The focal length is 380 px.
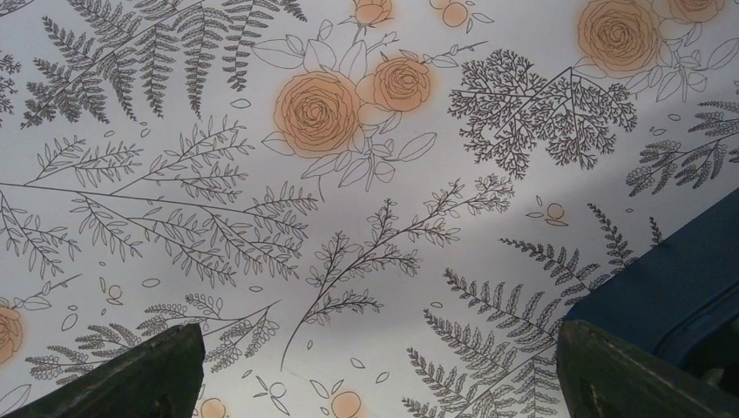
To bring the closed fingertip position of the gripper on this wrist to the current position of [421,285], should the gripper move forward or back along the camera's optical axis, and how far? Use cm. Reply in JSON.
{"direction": "forward", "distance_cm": 7.1}

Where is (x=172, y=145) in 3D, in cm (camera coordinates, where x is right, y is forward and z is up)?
(-9.2, 17.3, 2.9)

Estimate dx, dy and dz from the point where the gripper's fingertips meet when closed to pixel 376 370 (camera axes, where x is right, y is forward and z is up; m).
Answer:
(0.000, 0.067, -0.036)

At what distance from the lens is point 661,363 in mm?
67

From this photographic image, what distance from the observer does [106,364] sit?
71 millimetres

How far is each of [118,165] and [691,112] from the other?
0.265m

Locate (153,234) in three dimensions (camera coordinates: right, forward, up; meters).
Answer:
(-0.098, 0.169, -0.012)

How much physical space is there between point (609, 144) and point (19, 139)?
272mm

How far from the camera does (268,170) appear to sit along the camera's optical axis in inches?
6.75

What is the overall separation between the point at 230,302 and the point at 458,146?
12.3 centimetres

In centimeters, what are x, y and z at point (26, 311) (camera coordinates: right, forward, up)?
(-15.3, 16.6, -4.6)

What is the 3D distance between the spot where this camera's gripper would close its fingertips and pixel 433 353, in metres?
0.078

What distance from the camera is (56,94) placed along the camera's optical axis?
0.576ft

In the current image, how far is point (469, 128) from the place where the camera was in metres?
0.172

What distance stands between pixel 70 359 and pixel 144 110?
0.380 feet

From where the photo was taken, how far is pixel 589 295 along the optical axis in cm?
16.4

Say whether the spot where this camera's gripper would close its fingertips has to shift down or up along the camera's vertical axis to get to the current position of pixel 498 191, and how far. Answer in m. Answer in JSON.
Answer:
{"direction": "up", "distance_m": 0.042}

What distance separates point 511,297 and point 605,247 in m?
0.047

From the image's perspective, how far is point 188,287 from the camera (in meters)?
0.167

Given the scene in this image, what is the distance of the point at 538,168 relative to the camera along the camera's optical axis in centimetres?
17.0

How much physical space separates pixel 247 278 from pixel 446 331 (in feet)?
0.296

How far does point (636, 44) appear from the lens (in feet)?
0.575
